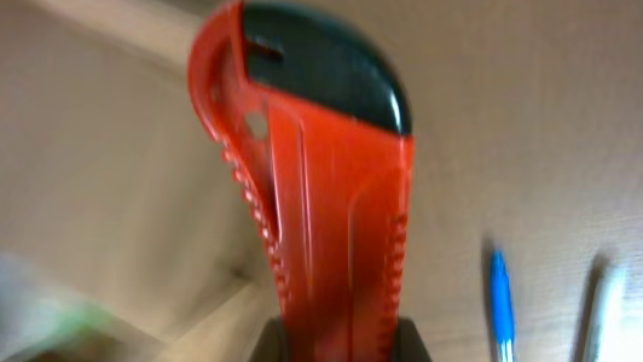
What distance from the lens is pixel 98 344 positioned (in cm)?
32.7

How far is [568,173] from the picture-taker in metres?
0.224

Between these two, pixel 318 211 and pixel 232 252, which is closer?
pixel 318 211

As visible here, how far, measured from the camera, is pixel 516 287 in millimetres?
237

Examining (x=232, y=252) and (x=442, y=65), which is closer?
(x=442, y=65)

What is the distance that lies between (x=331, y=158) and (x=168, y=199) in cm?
25.8

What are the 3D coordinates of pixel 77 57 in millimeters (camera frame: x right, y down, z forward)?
(-185, -94, 310)

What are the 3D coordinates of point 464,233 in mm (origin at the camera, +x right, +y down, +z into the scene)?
(91, 33, 243)

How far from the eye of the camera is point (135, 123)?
30.1 centimetres

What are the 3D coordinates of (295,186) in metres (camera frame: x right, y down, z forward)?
(-0.005, 0.001, 0.071)

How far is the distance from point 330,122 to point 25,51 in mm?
358

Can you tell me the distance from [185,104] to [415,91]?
0.162 meters

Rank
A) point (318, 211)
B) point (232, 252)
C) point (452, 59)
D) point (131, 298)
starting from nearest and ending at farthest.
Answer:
point (318, 211) → point (452, 59) → point (232, 252) → point (131, 298)

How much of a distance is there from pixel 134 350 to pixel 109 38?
243mm

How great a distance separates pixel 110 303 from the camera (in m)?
0.320

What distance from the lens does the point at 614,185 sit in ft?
0.717

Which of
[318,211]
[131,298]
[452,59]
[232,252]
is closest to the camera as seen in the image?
[318,211]

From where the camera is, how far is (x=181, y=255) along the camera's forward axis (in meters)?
0.299

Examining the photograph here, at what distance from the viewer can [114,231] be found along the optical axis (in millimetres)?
309

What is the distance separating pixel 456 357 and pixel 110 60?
325 mm

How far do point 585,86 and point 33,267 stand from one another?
0.432 m

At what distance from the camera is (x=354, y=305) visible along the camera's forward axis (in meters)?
0.076

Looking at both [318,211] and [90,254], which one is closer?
[318,211]
